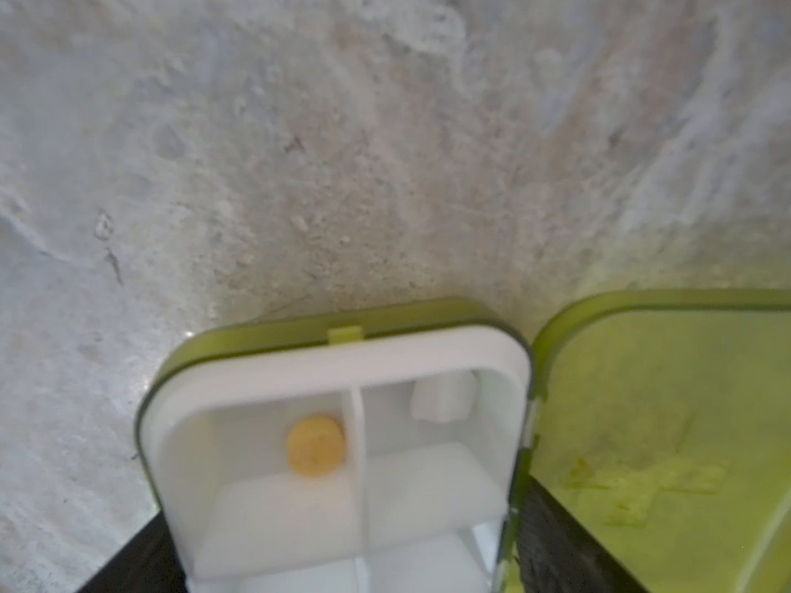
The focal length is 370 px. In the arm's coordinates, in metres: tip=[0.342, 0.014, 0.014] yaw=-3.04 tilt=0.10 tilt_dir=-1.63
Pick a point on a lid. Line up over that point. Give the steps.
Lid: at (722, 418)
Going straight down, the gripper lands at: (358, 486)
Gap right in the image ≈ 0.088 m
Gap up in the image ≈ 0.021 m
Image right, in the arm's axes = (cos(yaw), sin(yaw)) = (cos(-3.04), sin(-3.04)) = (-0.995, -0.101)
Image up, in the arm's axes = (-sin(yaw), cos(yaw)) = (0.101, -0.995)
Move = gap right × image right + gap up × image up = 0.088 × (-0.995, -0.101) + 0.021 × (0.101, -0.995) = (-0.085, -0.030) m
Goal = tip + move = (0.342, 0.014) + (-0.085, -0.030) = (0.257, -0.016) m
Distance to move = √((-0.085)² + (-0.030)²) = 0.090 m
Lined up to begin with (within 0.02 m)? 0.090 ≥ 0.02, so no
